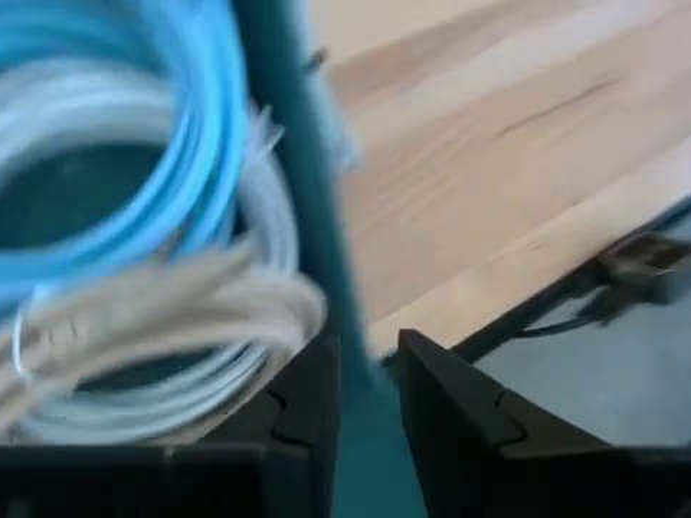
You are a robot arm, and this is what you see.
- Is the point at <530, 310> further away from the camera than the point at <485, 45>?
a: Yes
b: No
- a
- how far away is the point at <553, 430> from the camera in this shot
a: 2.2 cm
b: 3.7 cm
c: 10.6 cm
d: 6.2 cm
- d
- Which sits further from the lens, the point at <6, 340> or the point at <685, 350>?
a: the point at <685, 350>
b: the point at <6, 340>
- a
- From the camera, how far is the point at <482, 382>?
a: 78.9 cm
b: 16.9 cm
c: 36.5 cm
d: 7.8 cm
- d
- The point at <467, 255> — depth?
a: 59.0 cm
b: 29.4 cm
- b
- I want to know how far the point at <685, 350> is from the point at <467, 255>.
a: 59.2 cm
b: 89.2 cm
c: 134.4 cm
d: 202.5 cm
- d
